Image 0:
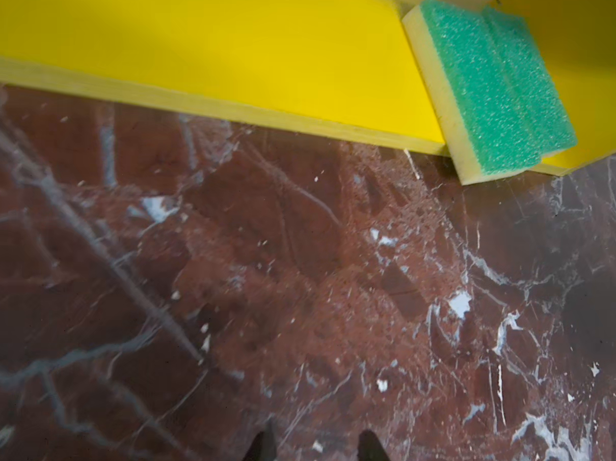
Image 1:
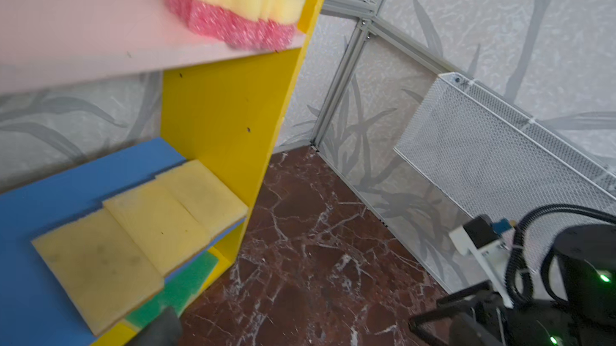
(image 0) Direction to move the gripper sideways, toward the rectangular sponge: right.
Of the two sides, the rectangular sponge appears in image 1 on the left.
